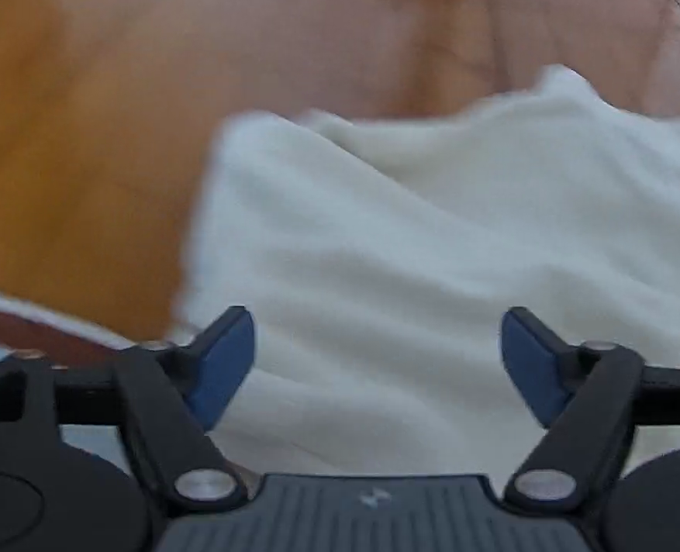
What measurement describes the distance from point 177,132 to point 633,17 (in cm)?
58.7

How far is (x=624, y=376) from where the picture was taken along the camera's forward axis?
0.09m

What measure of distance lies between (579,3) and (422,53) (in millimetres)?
307

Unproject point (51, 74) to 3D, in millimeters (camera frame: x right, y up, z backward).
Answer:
(-219, 144, -378)

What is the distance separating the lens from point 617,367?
93 millimetres

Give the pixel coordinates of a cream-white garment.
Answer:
[490, 237]

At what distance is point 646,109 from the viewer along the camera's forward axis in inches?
17.33

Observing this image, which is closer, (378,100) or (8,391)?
(8,391)

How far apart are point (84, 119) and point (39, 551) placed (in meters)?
0.35

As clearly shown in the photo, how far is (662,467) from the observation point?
63mm

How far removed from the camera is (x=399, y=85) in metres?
0.41

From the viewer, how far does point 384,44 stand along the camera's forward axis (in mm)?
453

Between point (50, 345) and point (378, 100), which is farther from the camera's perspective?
point (378, 100)

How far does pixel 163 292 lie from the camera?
26.9 cm

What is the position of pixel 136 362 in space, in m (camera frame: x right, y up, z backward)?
(-0.036, -0.016, -0.097)

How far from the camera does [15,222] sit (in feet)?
0.94

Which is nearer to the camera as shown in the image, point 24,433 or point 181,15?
point 24,433

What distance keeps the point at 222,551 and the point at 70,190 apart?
0.975 ft
